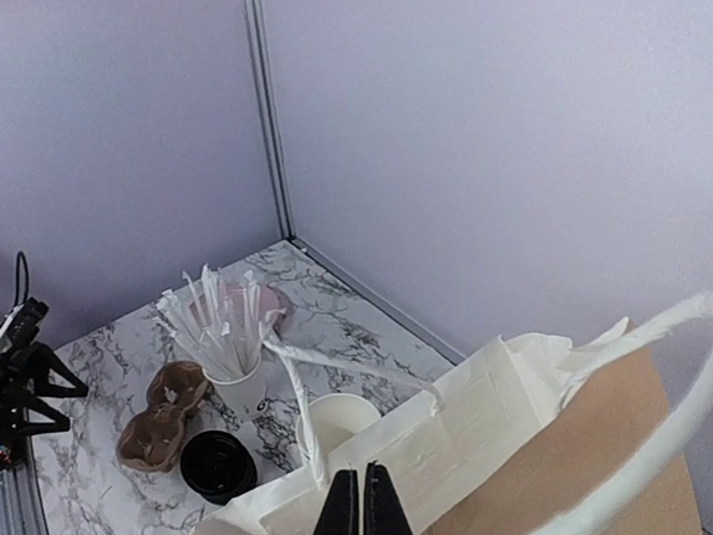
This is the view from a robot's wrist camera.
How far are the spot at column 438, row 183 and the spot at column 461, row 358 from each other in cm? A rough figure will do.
30
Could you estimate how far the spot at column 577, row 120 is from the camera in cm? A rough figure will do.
38
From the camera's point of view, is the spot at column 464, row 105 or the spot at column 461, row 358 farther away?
spot at column 461, row 358
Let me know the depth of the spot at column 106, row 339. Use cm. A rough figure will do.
80
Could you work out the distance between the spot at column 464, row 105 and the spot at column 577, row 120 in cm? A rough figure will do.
15
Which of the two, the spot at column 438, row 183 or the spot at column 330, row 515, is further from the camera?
spot at column 438, row 183
